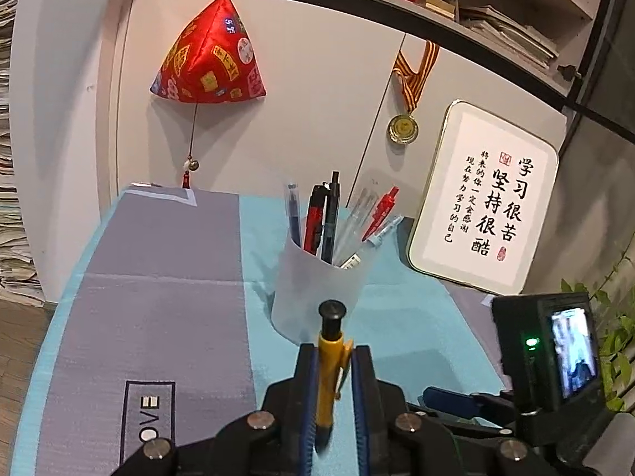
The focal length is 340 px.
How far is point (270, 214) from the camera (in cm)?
44.9
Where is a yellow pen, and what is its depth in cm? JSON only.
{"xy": [333, 351], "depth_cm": 11.5}
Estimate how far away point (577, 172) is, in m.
0.774
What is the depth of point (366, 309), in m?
0.356
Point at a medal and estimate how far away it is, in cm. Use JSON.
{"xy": [403, 126], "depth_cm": 64.8}
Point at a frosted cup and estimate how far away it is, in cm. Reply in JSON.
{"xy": [308, 281], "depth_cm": 25.3}
